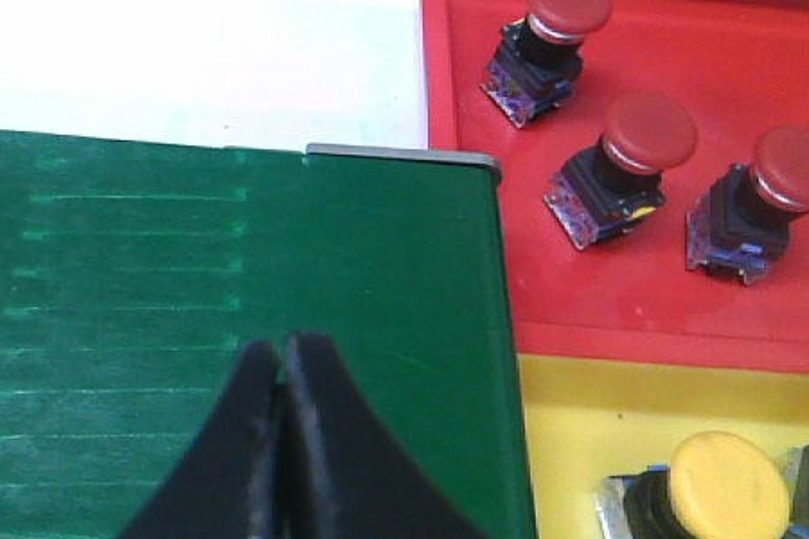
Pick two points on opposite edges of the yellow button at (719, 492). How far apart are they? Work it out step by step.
Actual size ≈ 3.8 cm
Endpoints: (669, 492), (788, 492)
Size in the image = 788 − 669 = 119 px
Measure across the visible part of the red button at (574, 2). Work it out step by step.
Actual size ≈ 3.5 cm
Endpoints: (529, 2), (610, 2)
Size in the image = 610 − 529 = 81 px
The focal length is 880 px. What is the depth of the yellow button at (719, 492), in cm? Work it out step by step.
Distance = focal length × actual size ÷ size in the image = 880 × 3.8 ÷ 119 = 28.1 cm
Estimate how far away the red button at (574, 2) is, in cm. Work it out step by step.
Distance = focal length × actual size ÷ size in the image = 880 × 3.5 ÷ 81 = 38.0 cm
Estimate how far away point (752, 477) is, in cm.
28.6
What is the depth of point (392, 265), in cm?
32.7
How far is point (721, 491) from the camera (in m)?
0.28
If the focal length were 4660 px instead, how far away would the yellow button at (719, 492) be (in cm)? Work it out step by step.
Distance = focal length × actual size ÷ size in the image = 4660 × 3.8 ÷ 119 = 148.8 cm
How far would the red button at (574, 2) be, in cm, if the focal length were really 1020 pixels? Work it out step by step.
Distance = focal length × actual size ÷ size in the image = 1020 × 3.5 ÷ 81 = 44.1 cm
